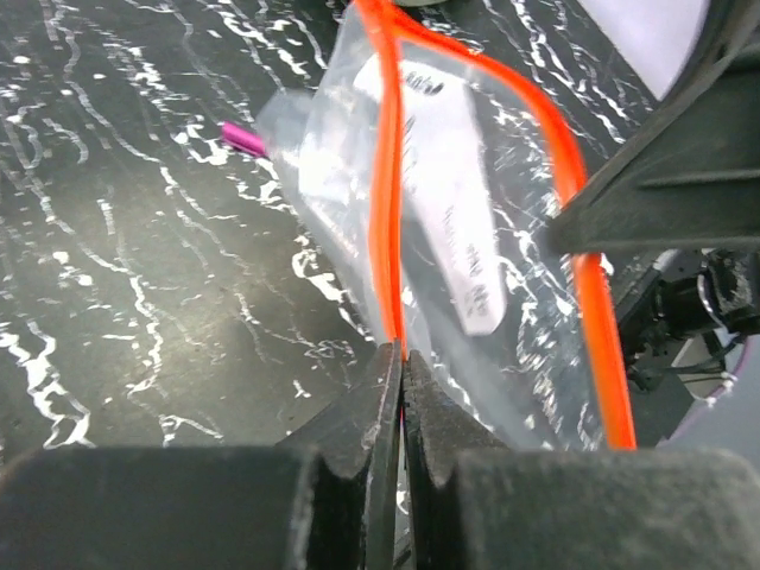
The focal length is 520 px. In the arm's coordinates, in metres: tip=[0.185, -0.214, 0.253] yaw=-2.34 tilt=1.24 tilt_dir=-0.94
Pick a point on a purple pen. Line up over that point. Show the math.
Purple pen: at (236, 135)
Going straight down, the gripper lands at: (255, 419)
Error right in the picture ≈ -0.037 m
Error up in the picture ≈ 0.218 m
Picture right, in the arm's axes = (cos(yaw), sin(yaw)) = (cos(-2.34), sin(-2.34)) = (-0.696, -0.718)
Picture up, in the arm's axes = (-sin(yaw), cos(yaw)) = (0.718, -0.696)
Move = error right * picture right + error up * picture up = -0.037 * (-0.696, -0.718) + 0.218 * (0.718, -0.696) = (0.182, -0.125) m
Goal = tip + move = (0.185, -0.214) + (0.182, -0.125) = (0.367, -0.339) m
Length of the move = sqrt(0.182^2 + (-0.125)^2) = 0.221 m
Lined up before moving (within 0.02 m)? 0.221 >= 0.02, so no
